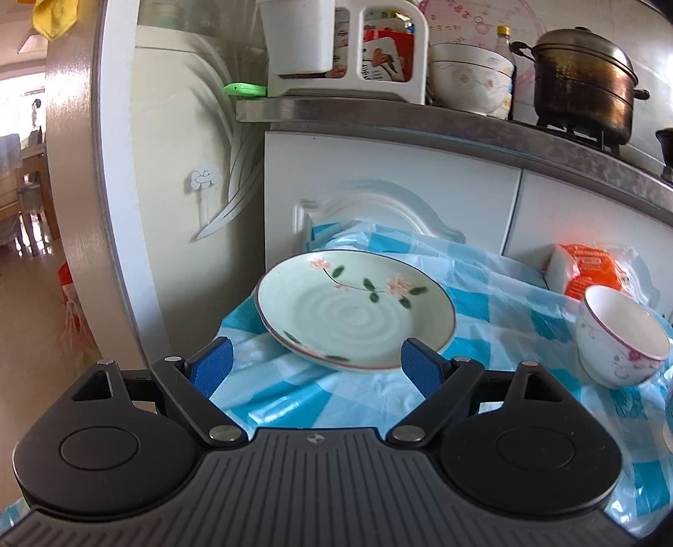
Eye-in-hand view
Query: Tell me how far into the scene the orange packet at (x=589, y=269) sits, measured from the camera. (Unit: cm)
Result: 30.0 cm
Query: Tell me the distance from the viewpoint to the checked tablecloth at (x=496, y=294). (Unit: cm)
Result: 33.3 cm
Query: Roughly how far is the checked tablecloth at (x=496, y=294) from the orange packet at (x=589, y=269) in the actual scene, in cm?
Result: 15.0 cm
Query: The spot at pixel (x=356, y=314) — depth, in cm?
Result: 27.9 cm
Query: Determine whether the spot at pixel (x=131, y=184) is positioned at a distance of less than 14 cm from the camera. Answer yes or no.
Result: no
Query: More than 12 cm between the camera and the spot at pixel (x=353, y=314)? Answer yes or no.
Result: yes
